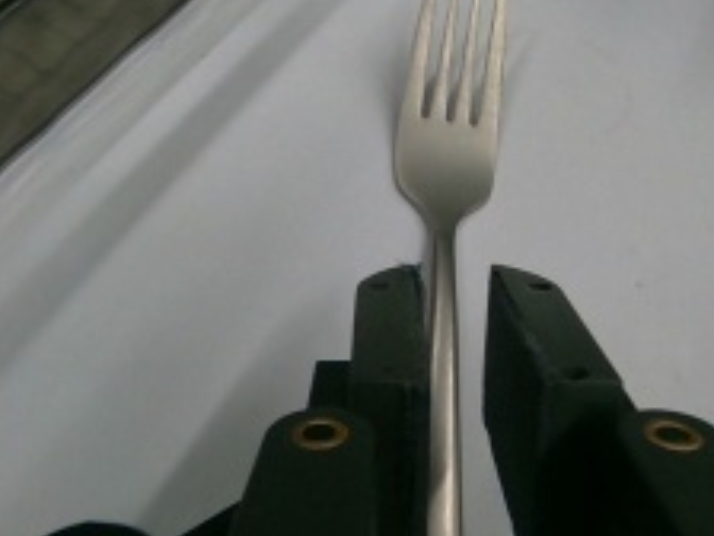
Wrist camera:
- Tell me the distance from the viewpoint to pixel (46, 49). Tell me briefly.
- Estimated at 5.7 inches.
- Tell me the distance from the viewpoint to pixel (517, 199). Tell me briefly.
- Estimated at 6.4 inches.
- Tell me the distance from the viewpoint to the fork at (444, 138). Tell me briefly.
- Estimated at 6.5 inches.
